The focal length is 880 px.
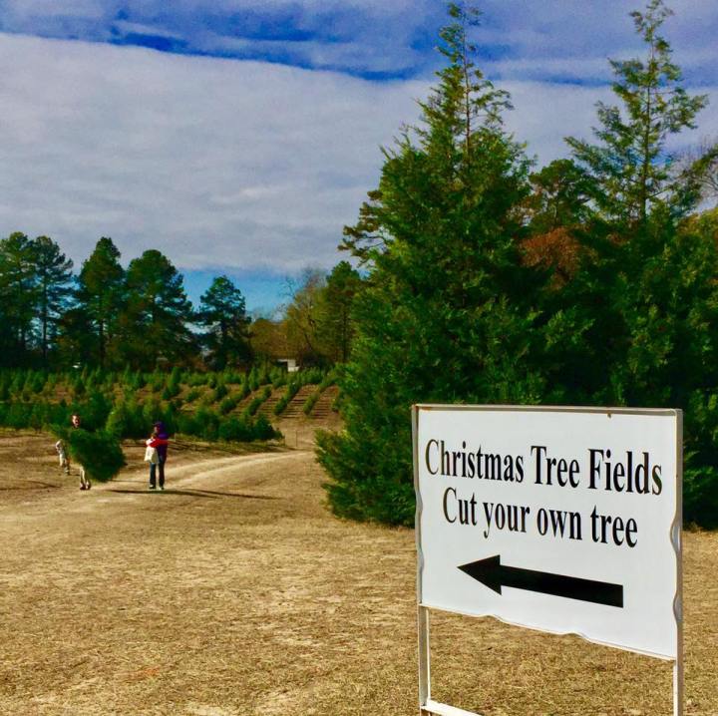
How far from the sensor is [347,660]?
21.2ft

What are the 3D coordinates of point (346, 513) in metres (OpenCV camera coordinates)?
(-0.21, 2.57, 14.61)

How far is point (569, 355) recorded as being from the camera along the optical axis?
14117 millimetres

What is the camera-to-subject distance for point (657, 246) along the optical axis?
15.1 meters

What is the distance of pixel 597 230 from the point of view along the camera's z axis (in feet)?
50.2

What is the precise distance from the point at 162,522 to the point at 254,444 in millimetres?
17537

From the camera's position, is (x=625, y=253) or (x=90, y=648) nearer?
(x=90, y=648)

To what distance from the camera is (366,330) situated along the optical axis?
47.6 feet

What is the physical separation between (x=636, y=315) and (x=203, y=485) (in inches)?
432

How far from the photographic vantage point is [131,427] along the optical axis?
30.2 meters

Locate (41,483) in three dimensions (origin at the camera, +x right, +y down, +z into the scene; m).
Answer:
(-7.47, 2.94, 20.72)

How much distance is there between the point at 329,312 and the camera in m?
62.5

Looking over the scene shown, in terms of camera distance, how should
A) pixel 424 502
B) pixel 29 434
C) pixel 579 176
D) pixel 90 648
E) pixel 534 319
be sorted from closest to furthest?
1. pixel 424 502
2. pixel 90 648
3. pixel 534 319
4. pixel 579 176
5. pixel 29 434

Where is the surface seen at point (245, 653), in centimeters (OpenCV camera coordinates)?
(-85, 223, 665)

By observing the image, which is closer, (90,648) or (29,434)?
(90,648)

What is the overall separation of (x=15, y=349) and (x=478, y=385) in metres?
62.4

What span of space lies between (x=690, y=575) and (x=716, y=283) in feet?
21.3

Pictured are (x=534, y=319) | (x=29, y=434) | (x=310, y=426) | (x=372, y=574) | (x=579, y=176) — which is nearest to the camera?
(x=372, y=574)

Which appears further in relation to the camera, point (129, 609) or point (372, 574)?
point (372, 574)

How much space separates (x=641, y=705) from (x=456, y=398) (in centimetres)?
814

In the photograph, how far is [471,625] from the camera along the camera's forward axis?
755 centimetres

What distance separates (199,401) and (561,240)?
23141 millimetres

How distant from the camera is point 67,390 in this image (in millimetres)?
46844
